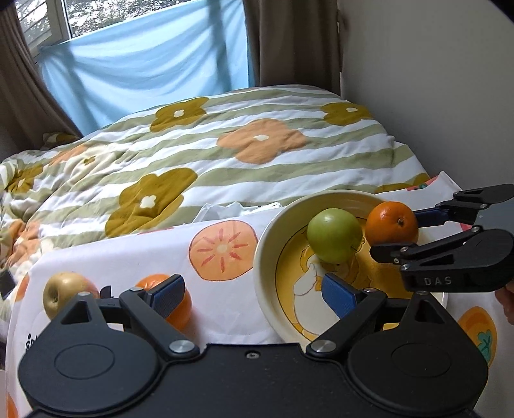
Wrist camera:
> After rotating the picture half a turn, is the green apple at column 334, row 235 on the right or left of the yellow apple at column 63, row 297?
left
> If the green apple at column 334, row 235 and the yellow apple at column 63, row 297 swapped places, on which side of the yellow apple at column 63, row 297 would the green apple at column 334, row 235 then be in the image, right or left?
left
